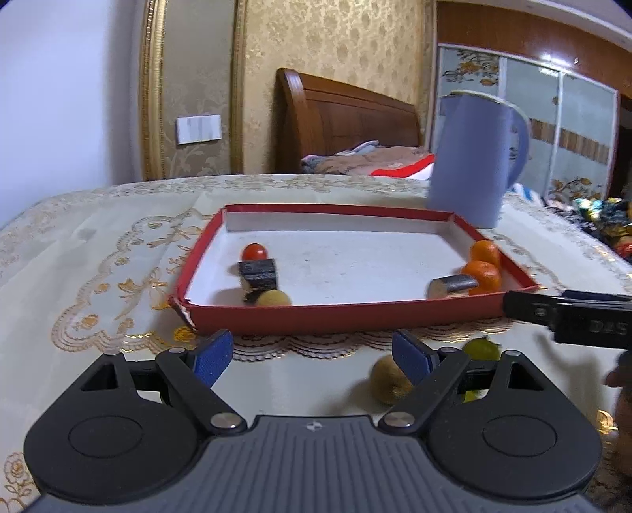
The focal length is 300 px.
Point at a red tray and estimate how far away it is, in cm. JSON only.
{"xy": [354, 268], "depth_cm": 30.0}
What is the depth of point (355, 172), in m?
1.09
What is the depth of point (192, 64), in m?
0.74
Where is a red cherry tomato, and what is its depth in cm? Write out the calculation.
Position in the image: (257, 250)
Edges: (242, 252), (266, 251)
Apparent size = sqrt((266 - 242)**2 + (252 - 251)**2) = 24 px
True size ~ 2.3 cm
Distance = focal length * true size / apparent size = 300 * 2.3 / 24 = 28.8 cm
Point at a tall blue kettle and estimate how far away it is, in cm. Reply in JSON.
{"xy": [474, 171], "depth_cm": 42.0}
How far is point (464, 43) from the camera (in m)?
2.47
